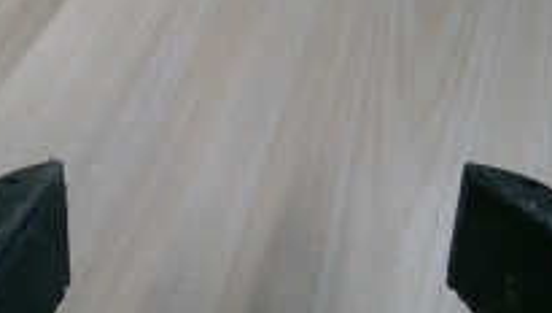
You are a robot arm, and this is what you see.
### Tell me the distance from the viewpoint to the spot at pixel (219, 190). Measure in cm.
15.4 cm

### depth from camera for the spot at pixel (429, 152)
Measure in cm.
17.4 cm

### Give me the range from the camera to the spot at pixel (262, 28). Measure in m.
0.184 m

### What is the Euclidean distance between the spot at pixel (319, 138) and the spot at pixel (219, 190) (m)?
0.033 m

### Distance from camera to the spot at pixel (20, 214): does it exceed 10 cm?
no

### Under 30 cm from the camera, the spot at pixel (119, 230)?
yes

